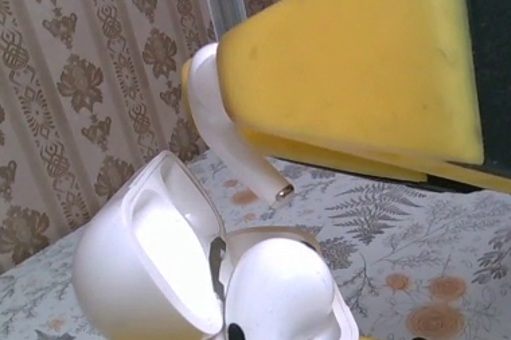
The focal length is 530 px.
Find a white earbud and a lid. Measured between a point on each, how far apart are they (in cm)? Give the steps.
White earbud: pixel (281, 285), depth ≈ 6.9 cm
Lid: pixel (143, 286), depth ≈ 6.0 cm
Gap across the image ≈ 1.6 cm
Depth gap = 6.9 − 6.0 = 0.9 cm
Straight-line distance = √(gap across the image² + depth gap²) = √(1.6² + 0.9²) = 1.8 cm
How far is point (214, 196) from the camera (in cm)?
64.7
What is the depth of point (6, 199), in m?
0.584
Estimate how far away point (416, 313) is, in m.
0.383
